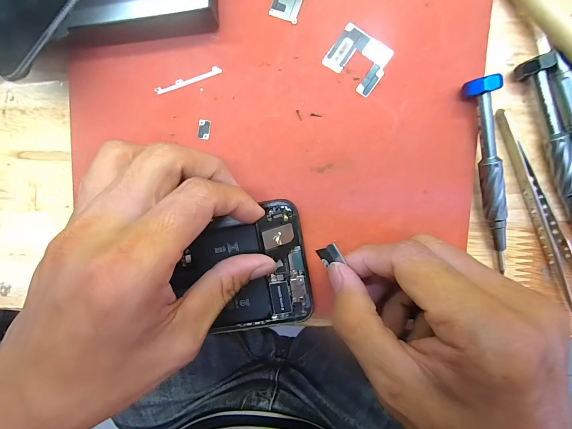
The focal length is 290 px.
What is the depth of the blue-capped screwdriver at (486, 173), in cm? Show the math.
Opposite edges: (493, 74), (499, 271)
True size parallel to the image plane ≈ 11.0 cm
Apparent size = √((499 - 493)² + (271 - 74)²) = 197 px
Depth = focal length × true size / apparent size = 290 × 11.0 / 197 = 16.2 cm
